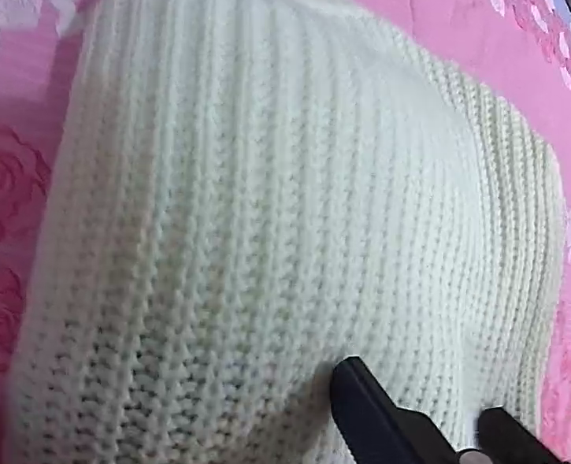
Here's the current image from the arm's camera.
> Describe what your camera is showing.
A cream-white ribbed knit garment lies on a pink patterned cloth, with dark gripper fingers reaching in at the lower right.
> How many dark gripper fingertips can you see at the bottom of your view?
Two fingertips
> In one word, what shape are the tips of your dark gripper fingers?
Rounded
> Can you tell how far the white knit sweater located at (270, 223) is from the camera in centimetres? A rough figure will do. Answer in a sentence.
The camera is separated from the white knit sweater located at (270, 223) by 12 centimetres.
